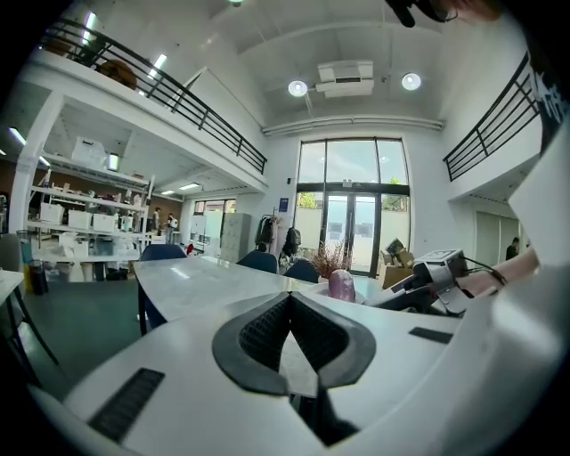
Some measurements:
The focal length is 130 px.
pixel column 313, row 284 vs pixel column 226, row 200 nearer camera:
pixel column 313, row 284
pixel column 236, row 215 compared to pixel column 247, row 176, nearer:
pixel column 247, row 176
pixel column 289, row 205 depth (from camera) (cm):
415
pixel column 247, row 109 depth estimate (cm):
335
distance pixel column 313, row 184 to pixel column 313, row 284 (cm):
384
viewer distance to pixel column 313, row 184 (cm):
412
